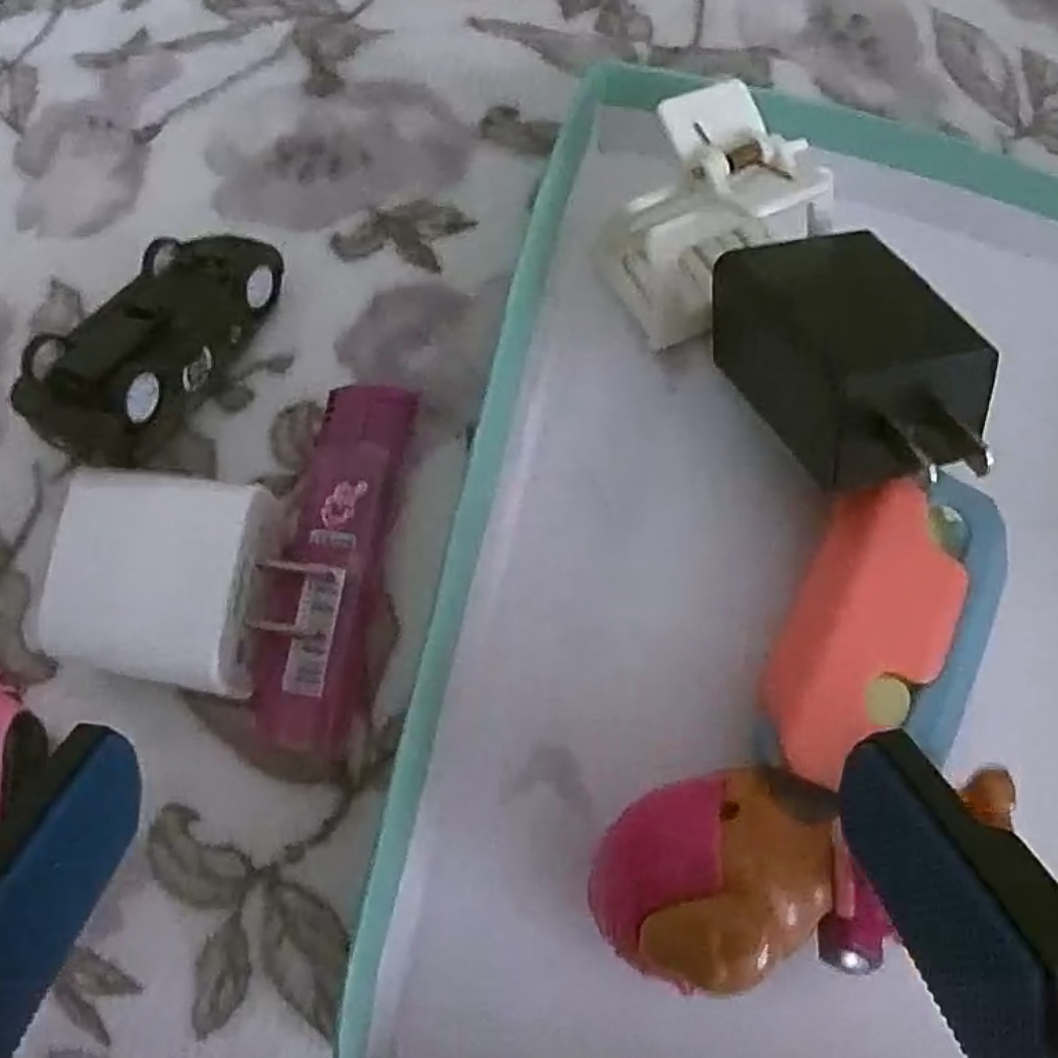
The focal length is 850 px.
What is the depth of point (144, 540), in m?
0.16
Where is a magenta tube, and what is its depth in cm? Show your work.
Location: (338, 562)
Edge pixels: (296, 755), (355, 385)
Size in the image = √((355 - 296)² + (755 - 385)²) = 375 px
Physical size ≈ 8.1 cm
Depth = focal length · physical size / size in the image = 850 · 8.1 / 375 = 18.4 cm
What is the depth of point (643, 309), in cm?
19.0
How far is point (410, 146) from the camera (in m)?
0.22
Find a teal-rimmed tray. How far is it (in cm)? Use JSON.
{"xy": [455, 562], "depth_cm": 15.1}
